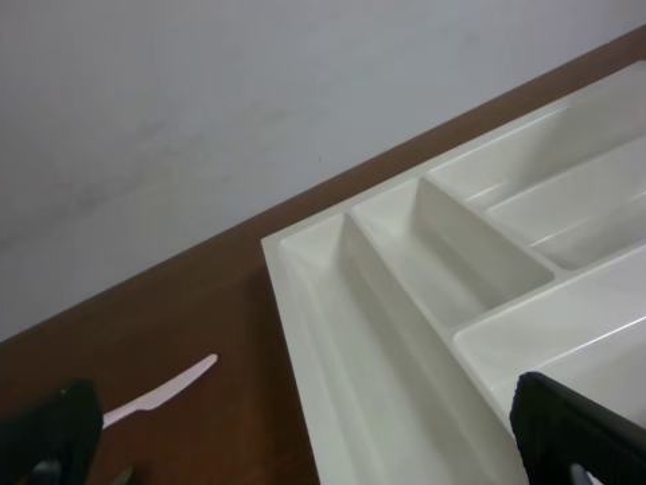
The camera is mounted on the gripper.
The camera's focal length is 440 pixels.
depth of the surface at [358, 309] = 0.385 m
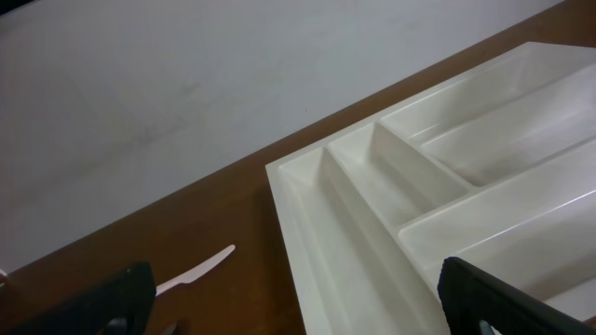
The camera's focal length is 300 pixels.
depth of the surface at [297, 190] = 0.439 m
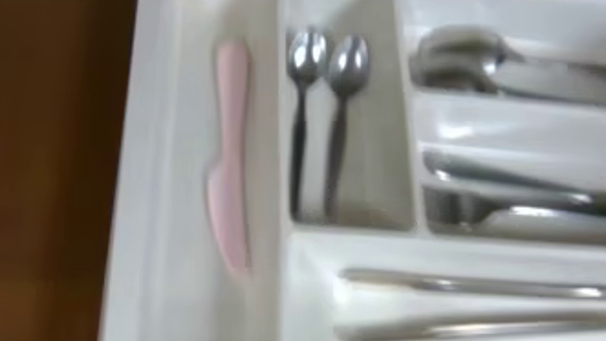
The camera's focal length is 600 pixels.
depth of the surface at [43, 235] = 0.346 m
